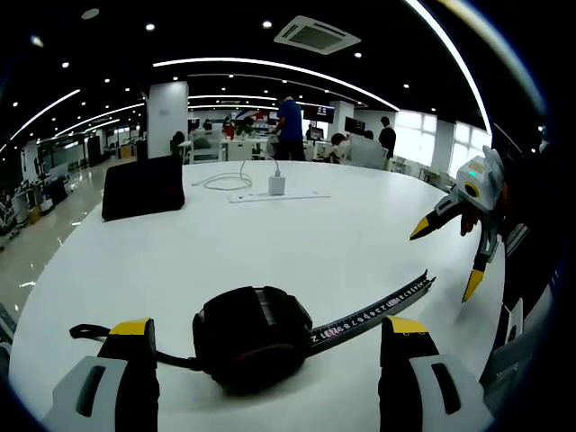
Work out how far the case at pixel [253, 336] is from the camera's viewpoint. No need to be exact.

~0.09 meters

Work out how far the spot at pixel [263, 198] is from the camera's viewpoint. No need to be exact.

~0.50 meters

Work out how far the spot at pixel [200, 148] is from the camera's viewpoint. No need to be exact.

~2.76 meters

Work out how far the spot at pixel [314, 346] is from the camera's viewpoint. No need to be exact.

~0.16 meters

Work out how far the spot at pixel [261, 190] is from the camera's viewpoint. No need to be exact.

~0.56 meters

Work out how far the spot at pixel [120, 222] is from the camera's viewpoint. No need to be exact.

~0.34 meters

